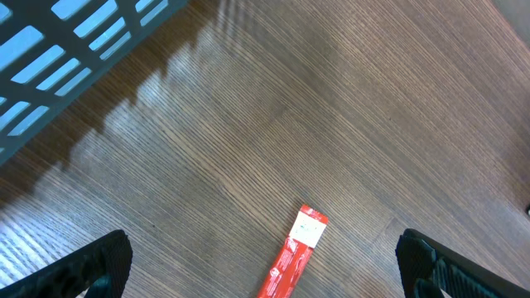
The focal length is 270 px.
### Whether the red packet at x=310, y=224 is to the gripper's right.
Yes

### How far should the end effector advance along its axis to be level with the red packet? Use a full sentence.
Looking down the gripper's axis, the fingertips are behind the red packet by 0.127 meters.

